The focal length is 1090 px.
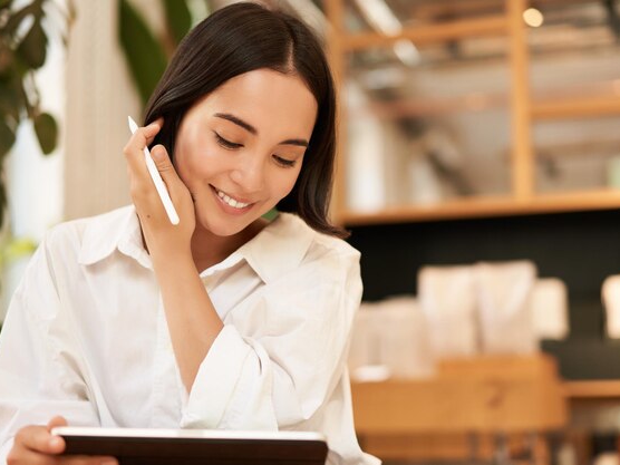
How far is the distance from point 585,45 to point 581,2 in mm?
191

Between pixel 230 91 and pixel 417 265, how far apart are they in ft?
13.5

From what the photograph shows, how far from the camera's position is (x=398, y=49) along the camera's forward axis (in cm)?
521

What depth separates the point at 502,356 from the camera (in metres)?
3.67

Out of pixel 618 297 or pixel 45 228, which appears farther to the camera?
pixel 618 297

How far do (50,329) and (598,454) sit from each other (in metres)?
3.48

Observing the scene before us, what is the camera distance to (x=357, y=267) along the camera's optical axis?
54.1 inches

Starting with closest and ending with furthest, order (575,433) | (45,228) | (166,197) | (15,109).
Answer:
(166,197)
(15,109)
(45,228)
(575,433)

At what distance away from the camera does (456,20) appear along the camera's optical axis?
16.7 feet

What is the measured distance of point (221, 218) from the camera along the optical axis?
49.6 inches

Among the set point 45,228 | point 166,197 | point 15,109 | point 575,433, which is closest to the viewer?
point 166,197

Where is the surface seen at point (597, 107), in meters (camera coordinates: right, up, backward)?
(1.28, 0.56, -4.84)

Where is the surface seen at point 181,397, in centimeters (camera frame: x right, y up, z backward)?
(-14, -18, -121)

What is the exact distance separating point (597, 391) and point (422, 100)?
1.57m

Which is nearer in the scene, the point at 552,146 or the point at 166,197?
the point at 166,197

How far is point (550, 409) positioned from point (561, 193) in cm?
164

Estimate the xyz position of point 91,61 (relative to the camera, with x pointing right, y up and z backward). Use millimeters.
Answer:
(-613, 480, -3067)

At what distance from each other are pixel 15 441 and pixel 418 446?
2.56m

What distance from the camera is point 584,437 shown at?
4419 mm

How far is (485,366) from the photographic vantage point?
3598 mm

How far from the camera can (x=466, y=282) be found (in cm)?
391

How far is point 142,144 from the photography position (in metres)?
1.20

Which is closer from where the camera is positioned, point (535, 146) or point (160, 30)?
point (160, 30)
